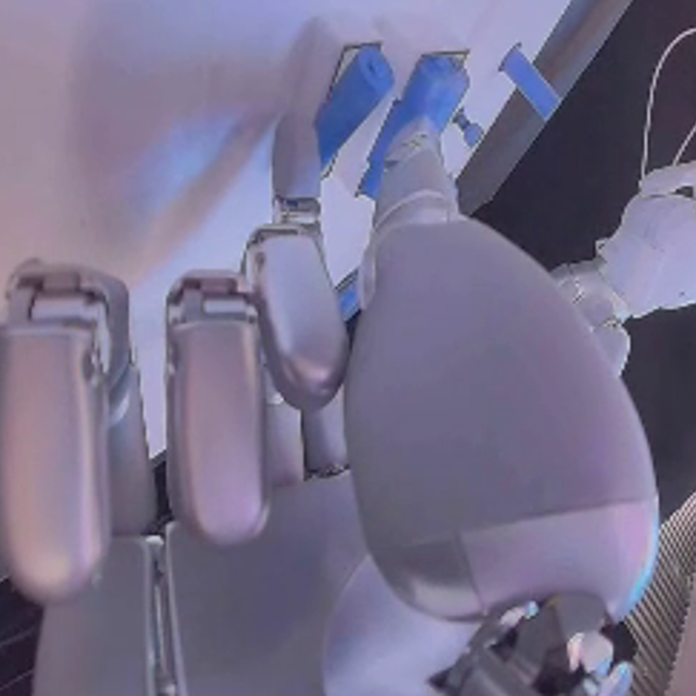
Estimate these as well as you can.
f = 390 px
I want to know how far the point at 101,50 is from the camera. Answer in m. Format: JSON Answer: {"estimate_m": 0.063}
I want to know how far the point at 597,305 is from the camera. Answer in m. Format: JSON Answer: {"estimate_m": 0.336}
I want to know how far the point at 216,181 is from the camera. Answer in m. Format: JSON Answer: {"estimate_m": 0.124}
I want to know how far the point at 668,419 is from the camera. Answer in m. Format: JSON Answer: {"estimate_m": 0.816}
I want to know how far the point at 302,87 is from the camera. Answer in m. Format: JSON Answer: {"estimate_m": 0.115}
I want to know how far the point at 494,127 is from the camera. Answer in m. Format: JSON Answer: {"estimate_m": 0.358}
